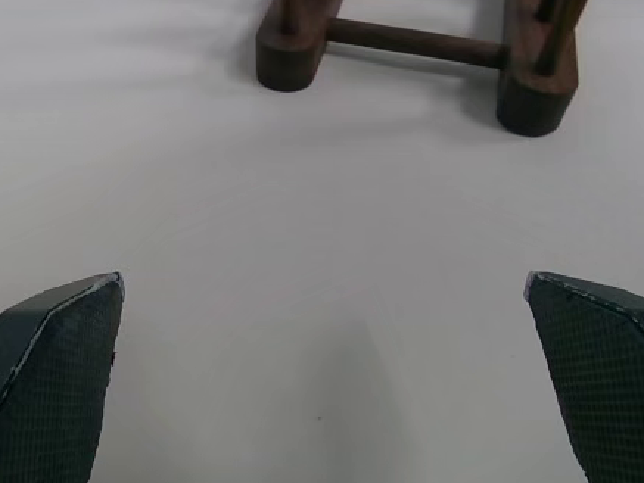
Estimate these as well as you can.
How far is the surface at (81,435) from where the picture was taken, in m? 0.078 metres
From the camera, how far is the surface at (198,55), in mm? 252 millimetres
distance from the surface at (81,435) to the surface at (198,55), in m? 0.205 metres
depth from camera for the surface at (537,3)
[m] 0.258 metres
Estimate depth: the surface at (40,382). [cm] 6.7 centimetres
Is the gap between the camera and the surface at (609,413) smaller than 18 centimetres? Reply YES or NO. YES
